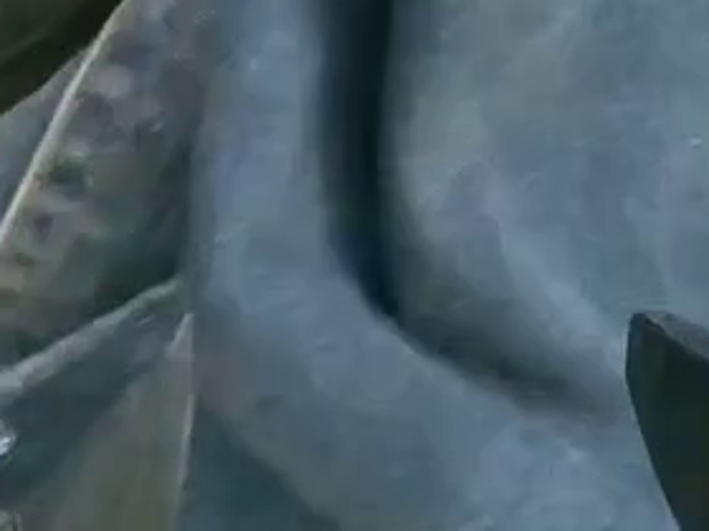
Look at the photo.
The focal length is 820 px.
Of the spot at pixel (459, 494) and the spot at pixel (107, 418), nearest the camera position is the spot at pixel (107, 418).
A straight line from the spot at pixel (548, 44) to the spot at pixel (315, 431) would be 7.2 centimeters long.
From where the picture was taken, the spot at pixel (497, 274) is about 12.5 centimeters away.
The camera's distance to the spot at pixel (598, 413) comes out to 12.8 centimeters.
